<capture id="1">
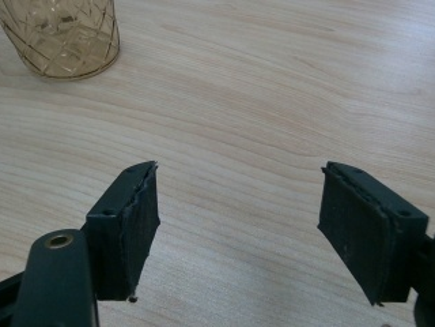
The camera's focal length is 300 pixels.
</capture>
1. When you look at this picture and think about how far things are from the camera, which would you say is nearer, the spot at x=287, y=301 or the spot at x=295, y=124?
That's the spot at x=287, y=301.
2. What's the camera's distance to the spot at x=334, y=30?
Its depth is about 0.265 m.
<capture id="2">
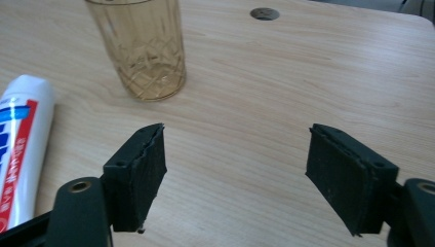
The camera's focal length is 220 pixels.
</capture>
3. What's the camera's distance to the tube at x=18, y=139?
It's roughly 0.172 m from the lens.
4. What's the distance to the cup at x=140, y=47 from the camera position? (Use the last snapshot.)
Looks like 0.197 m.
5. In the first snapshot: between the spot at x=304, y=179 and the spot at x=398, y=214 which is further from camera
The spot at x=304, y=179, I'd say.
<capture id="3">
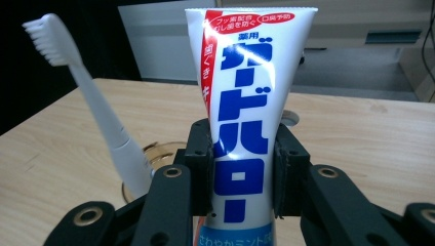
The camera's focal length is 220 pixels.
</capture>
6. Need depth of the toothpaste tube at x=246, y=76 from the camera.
0.085 m from the camera.
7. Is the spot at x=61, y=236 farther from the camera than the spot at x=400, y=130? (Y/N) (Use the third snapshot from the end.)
N
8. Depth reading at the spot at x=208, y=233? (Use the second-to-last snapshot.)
That's 0.154 m.
